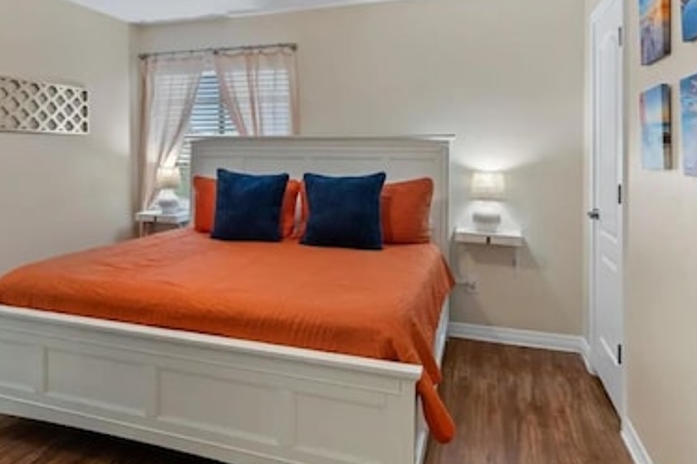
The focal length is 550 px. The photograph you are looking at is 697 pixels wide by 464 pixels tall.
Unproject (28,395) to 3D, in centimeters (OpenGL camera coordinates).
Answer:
(-143, -73, -234)

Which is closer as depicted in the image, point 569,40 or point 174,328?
point 174,328

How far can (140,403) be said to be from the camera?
2226 mm

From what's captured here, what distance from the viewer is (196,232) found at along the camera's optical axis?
3781 millimetres

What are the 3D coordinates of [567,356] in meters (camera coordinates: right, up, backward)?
(1.36, -0.78, -3.93)

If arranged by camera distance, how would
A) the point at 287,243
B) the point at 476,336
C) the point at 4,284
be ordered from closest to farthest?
1. the point at 4,284
2. the point at 287,243
3. the point at 476,336

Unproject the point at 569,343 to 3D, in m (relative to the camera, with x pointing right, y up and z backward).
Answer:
(1.41, -0.71, -4.02)

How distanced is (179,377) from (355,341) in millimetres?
735

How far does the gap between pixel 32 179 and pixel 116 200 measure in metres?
0.96

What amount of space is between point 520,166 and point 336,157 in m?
1.27

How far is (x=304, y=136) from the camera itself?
13.7 feet

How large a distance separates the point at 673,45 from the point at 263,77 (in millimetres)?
2959

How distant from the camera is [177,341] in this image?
2123mm

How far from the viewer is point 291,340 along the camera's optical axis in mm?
2062

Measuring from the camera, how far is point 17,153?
11.2 ft

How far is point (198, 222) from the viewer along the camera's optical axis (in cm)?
385

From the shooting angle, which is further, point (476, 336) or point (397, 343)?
point (476, 336)

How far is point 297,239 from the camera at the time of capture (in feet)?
12.0

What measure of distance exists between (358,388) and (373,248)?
56.1 inches

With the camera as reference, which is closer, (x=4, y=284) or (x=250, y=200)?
(x=4, y=284)

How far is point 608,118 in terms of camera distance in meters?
3.17

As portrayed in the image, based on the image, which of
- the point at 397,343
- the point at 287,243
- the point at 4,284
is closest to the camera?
the point at 397,343

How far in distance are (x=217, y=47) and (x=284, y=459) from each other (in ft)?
11.3
